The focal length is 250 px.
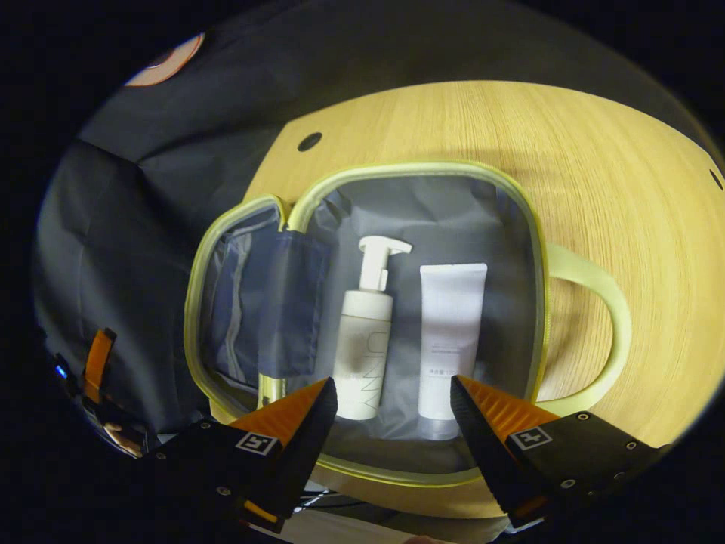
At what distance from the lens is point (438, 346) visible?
186 mm

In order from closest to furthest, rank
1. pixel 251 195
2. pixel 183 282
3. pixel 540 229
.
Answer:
pixel 540 229, pixel 251 195, pixel 183 282

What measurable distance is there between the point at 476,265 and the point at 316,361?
0.614ft

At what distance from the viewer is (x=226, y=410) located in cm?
20.9

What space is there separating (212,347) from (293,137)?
0.463m

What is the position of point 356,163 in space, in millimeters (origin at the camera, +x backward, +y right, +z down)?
(-311, -12, -173)

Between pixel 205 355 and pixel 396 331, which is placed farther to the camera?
pixel 205 355

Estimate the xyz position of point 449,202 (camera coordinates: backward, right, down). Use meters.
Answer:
(-0.203, 0.078, -0.072)

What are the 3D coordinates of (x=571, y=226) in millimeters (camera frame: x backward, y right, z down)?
(-164, 196, -53)

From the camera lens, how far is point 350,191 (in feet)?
0.739

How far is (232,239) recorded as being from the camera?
324 millimetres

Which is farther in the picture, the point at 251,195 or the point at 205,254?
the point at 251,195

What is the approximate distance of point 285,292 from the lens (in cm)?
20.4

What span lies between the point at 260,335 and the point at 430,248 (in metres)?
0.182

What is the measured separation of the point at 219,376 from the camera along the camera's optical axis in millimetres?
279

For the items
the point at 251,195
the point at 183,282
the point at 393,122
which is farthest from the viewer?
the point at 183,282

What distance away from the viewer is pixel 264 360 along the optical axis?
0.190 m

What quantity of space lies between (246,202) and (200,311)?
19.5cm

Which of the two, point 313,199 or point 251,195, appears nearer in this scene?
point 313,199

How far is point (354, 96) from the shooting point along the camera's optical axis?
363 mm

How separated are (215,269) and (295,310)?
0.676 ft

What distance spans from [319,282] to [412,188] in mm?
136

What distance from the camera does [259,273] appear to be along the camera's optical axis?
0.293 metres
